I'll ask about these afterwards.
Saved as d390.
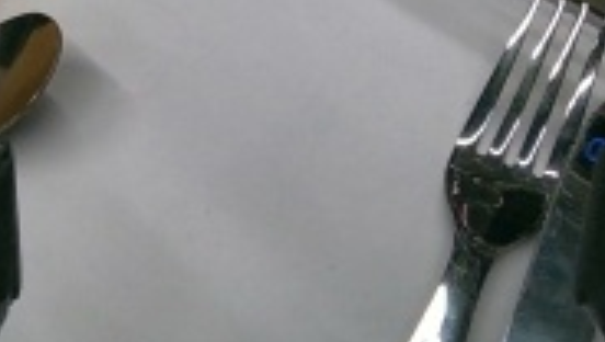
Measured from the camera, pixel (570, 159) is 16.5 centimetres away.
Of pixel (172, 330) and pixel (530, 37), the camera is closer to pixel (172, 330).
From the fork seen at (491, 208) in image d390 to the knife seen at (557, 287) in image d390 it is 2.1 centimetres.
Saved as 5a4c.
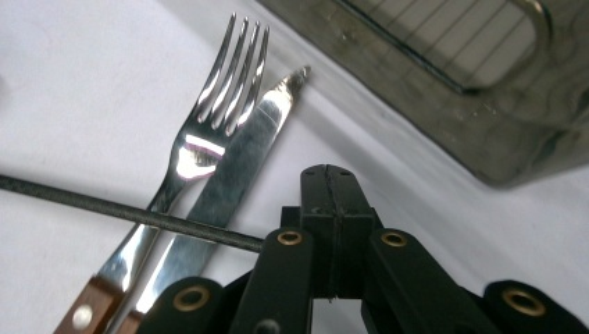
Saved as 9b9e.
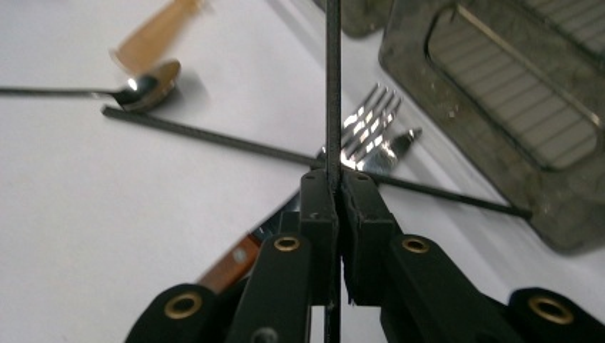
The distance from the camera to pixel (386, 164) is 16.5 centimetres.
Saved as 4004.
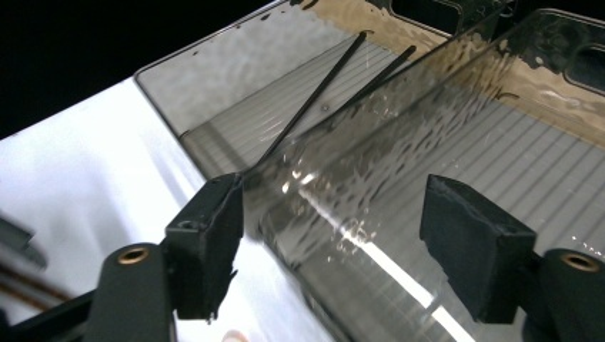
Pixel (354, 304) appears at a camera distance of 19.1 centimetres.
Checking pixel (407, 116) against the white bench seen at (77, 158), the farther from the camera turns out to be the white bench seen at (77, 158).
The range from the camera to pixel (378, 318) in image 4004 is 18.4 centimetres.
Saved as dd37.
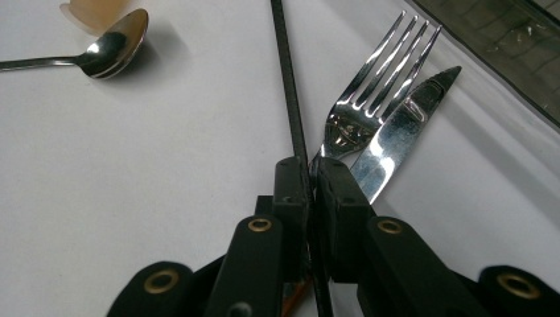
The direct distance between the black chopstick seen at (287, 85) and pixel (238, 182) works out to 5.1 centimetres.
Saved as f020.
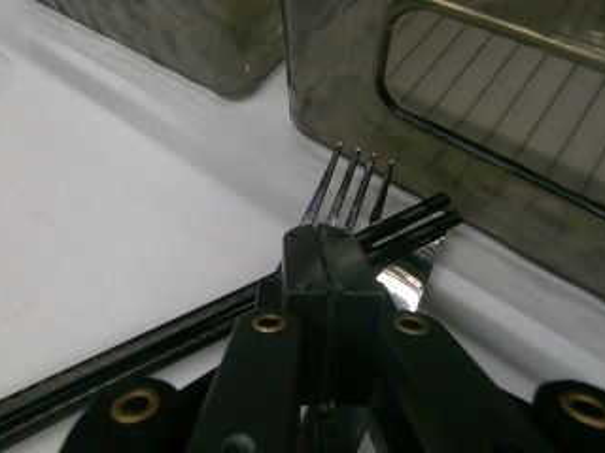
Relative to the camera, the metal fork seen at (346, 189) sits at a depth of 13.3 centimetres.
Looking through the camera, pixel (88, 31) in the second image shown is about 13.6 centimetres away.
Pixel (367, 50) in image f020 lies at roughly 9.6 centimetres from the camera.
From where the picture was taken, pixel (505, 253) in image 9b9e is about 14.4 centimetres away.
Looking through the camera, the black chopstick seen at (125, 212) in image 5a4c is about 10.8 centimetres away.
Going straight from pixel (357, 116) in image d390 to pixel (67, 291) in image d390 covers 7.7 centimetres.
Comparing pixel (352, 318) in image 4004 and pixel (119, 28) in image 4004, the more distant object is pixel (119, 28) in image 4004.
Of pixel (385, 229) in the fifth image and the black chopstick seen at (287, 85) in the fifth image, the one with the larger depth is the black chopstick seen at (287, 85) in the fifth image.
